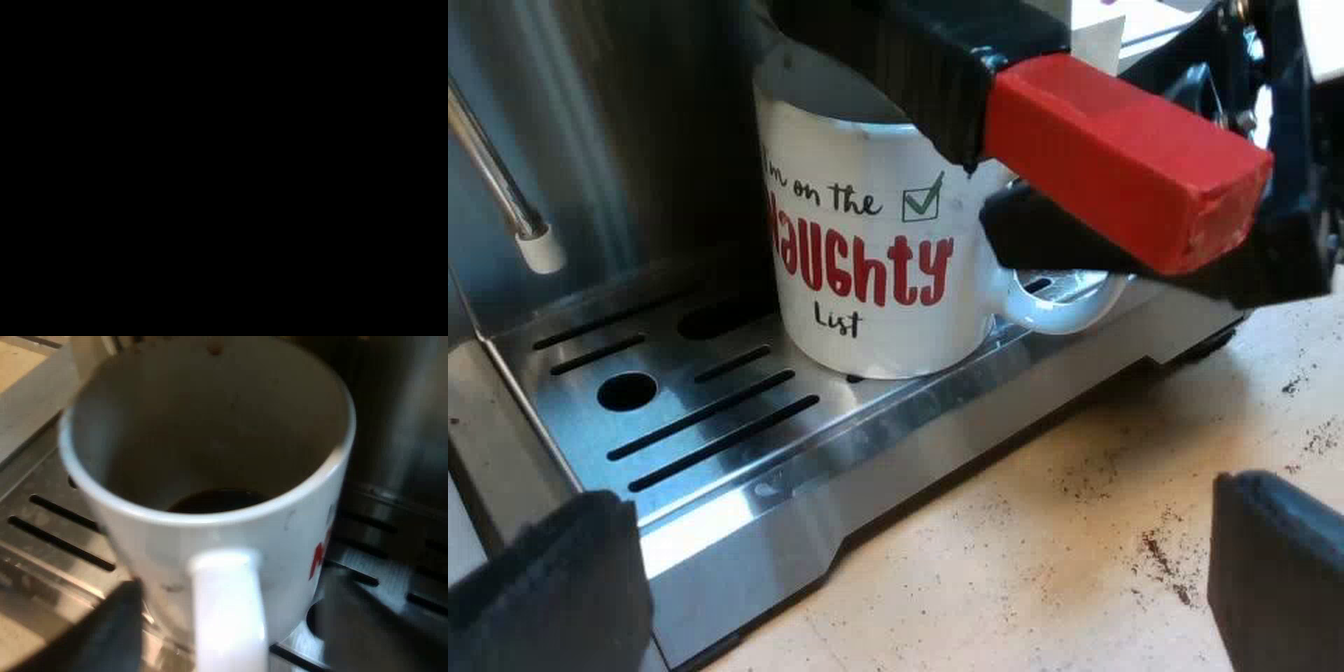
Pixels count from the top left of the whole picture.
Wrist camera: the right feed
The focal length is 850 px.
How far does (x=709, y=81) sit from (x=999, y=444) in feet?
0.576

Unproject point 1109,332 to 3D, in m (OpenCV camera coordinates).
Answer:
(0.079, -0.010, 0.331)

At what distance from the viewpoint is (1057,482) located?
32.8 centimetres

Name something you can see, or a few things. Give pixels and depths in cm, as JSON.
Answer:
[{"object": "steam wand", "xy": [511, 203], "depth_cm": 28.1}, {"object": "white mug", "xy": [868, 266], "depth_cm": 25.6}]

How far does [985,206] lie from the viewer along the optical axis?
0.244 metres

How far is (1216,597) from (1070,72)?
9.0 centimetres

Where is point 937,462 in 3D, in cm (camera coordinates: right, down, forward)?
(1.1, 3.7, 29.8)

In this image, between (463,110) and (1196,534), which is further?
(1196,534)

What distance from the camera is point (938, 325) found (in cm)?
28.0

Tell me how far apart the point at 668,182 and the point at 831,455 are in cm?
12.5

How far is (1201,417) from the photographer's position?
35.7 centimetres

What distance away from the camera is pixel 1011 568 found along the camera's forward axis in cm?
29.9

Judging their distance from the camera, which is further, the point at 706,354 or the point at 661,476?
the point at 706,354

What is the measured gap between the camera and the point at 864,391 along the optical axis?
288 mm

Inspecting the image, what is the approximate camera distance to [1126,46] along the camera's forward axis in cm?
59.1

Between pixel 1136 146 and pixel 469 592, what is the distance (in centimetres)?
10.8

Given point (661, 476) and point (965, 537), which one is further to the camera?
point (965, 537)

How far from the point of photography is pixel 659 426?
273mm
